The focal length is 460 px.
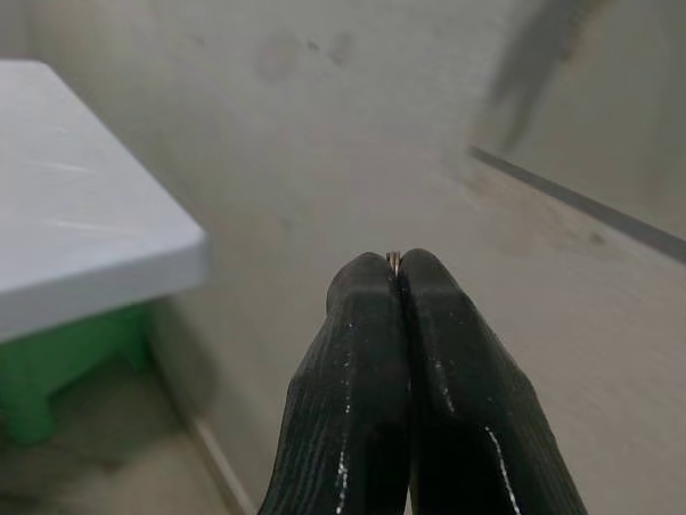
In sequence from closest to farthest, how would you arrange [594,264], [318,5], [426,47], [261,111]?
[594,264], [426,47], [318,5], [261,111]

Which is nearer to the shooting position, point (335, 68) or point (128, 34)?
point (335, 68)

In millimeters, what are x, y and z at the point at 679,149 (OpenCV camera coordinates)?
(149, -48, 202)

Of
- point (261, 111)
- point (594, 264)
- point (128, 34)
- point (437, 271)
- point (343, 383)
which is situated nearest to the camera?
point (343, 383)

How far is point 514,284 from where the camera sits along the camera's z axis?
0.29 metres

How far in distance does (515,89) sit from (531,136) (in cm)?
2.8

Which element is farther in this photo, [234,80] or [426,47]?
[234,80]

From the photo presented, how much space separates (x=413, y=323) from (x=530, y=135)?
0.721 ft

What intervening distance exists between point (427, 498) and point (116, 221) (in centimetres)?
38.6

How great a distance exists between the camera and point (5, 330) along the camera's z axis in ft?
0.99

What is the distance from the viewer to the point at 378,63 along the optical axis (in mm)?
337

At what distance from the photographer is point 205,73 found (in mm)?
577

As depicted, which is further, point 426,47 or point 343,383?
point 426,47

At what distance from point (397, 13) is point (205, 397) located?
757 millimetres

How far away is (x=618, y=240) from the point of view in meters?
0.23

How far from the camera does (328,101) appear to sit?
1.298 feet

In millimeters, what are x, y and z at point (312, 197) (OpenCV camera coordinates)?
(-30, -58, 450)

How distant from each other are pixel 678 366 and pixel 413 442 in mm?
226

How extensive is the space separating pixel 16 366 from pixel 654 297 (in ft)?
3.12

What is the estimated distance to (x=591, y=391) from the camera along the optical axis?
0.868 ft

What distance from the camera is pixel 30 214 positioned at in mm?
384

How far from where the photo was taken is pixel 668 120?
202 millimetres

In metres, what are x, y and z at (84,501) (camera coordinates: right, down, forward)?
(-0.477, 0.451, 0.873)
